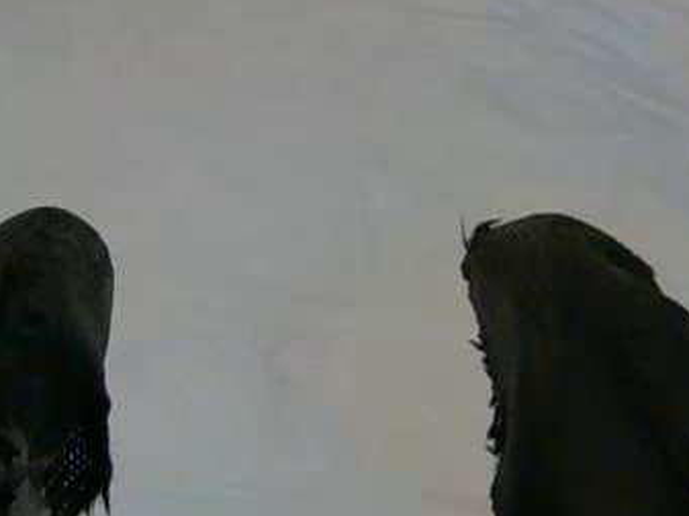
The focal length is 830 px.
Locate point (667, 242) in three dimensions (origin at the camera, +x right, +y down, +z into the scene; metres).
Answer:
(0.115, -0.007, 0.317)

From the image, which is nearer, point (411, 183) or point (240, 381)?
point (240, 381)

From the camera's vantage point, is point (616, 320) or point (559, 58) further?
point (559, 58)

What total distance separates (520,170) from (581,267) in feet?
0.86

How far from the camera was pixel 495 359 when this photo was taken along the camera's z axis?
3.95 inches

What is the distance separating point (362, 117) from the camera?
0.37 m

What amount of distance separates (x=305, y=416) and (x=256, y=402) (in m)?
0.02

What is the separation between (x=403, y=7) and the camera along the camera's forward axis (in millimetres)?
433

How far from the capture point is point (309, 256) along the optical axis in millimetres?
312

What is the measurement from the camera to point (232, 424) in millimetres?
264

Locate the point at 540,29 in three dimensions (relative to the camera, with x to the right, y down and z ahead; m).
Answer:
(0.096, -0.113, 0.414)

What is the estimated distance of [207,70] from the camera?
398 mm

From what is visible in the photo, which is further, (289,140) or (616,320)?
(289,140)

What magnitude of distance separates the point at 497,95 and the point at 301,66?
0.306 ft

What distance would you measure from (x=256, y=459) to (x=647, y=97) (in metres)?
0.24

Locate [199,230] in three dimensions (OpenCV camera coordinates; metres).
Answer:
(-0.057, -0.011, 0.321)

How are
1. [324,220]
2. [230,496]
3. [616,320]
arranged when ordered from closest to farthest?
[616,320]
[230,496]
[324,220]

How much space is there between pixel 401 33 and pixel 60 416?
0.37m

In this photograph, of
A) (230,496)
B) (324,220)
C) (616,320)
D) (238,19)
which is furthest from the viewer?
(238,19)

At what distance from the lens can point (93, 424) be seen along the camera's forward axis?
8.2cm

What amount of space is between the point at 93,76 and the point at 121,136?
54 mm

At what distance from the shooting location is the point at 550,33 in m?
0.41

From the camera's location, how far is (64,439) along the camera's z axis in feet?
0.24
